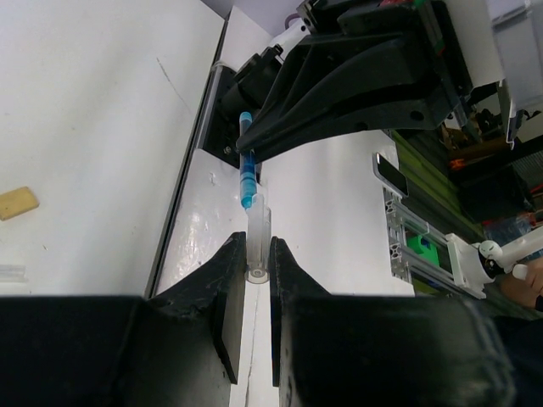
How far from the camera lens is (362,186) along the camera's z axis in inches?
31.10

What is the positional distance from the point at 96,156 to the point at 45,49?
148 mm

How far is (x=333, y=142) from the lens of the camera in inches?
30.38

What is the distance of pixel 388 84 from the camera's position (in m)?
0.159

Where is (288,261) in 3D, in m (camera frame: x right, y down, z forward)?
(0.005, 0.018, 0.109)

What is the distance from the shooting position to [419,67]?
14.7cm

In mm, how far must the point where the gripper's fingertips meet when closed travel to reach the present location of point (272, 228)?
400

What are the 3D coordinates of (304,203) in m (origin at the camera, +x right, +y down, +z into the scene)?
(0.061, -0.005, 0.624)

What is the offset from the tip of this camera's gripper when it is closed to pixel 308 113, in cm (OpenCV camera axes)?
(2.7, -7.0, 4.1)

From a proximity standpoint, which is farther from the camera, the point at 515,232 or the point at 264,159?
the point at 515,232

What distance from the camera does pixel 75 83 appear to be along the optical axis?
0.412m

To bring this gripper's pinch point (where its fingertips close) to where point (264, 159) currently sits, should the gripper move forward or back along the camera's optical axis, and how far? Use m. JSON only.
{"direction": "forward", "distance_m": 0.071}

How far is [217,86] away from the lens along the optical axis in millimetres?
559

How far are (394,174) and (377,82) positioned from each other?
2.624 feet

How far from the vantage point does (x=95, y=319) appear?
3.2 centimetres

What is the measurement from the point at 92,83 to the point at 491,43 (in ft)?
1.449

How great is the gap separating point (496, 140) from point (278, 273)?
14.585ft

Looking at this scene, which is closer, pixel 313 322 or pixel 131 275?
pixel 313 322

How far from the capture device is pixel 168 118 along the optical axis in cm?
48.7

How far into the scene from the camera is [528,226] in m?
3.439

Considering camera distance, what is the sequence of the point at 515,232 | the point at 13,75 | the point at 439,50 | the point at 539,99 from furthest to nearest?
the point at 515,232 > the point at 13,75 > the point at 439,50 > the point at 539,99

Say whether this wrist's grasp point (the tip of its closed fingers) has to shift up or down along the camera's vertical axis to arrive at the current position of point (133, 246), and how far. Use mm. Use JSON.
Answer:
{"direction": "down", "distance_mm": 30}

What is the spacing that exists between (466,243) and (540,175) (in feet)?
11.764

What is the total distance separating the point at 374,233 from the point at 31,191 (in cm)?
63.6

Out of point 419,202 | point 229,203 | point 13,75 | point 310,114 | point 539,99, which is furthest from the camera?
point 419,202

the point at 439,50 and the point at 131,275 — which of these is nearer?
the point at 439,50

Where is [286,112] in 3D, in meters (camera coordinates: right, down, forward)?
(0.009, -0.057, 0.202)
